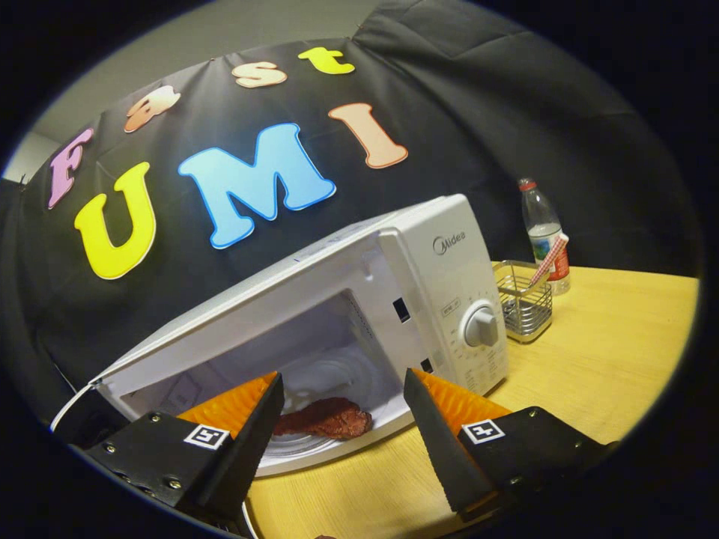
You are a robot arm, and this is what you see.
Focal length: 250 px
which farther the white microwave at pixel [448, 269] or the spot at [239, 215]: the spot at [239, 215]
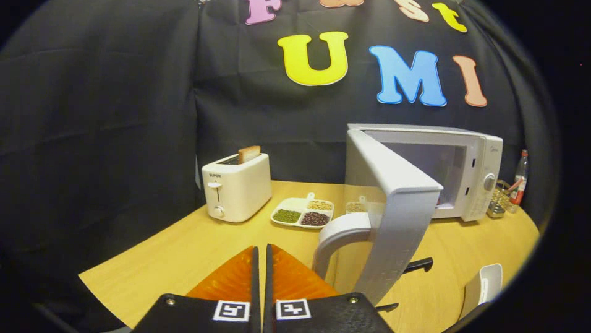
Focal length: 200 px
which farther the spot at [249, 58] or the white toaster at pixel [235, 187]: the spot at [249, 58]
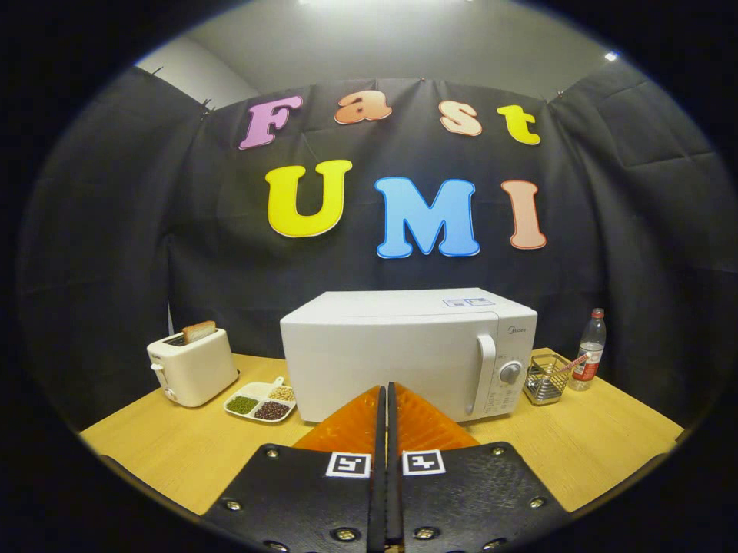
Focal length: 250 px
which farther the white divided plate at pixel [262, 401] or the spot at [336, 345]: the white divided plate at pixel [262, 401]
